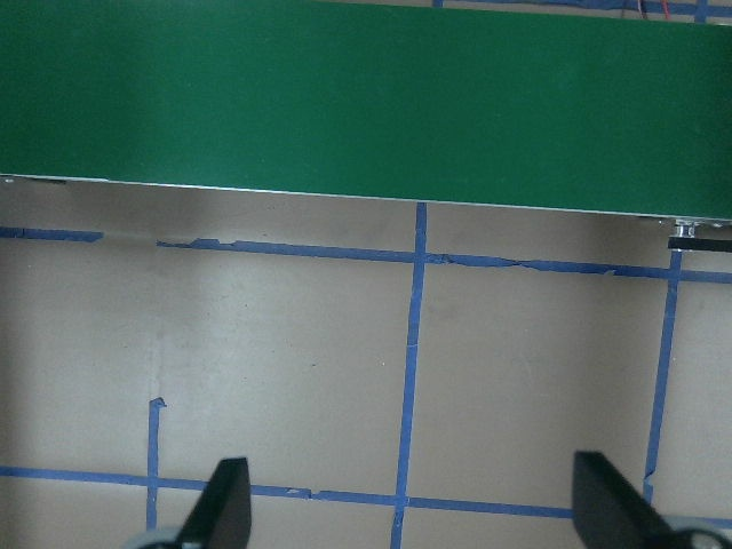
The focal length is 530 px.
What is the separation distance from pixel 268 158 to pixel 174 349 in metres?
0.223

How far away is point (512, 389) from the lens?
0.515 m

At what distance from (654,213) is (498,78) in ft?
0.537

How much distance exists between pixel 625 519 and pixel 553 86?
37.1cm

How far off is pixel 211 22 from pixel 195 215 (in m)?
0.175

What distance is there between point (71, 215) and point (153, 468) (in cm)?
26.4

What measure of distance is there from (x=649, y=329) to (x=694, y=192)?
0.148m

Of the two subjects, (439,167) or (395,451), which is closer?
(439,167)

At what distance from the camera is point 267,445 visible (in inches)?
20.75

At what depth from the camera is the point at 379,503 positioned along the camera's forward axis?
0.529m

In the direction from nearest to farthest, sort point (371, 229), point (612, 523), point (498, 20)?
point (612, 523)
point (498, 20)
point (371, 229)

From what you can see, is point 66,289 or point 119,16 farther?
point 66,289

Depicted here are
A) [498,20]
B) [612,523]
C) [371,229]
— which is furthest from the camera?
[371,229]

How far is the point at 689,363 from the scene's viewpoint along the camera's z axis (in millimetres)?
508

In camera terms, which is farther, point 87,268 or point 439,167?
point 87,268

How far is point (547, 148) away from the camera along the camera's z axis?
418mm

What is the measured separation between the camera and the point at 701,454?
1.690 ft

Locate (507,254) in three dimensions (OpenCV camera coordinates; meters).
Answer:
(0.130, -0.018, 0.503)

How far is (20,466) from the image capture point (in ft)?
1.762

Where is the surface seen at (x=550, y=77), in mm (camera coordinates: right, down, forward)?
(141, -154, 414)

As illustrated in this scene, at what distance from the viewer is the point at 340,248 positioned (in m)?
0.507

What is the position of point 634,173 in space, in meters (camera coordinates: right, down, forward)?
(0.208, -0.079, 0.417)

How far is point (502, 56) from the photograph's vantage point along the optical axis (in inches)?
16.29
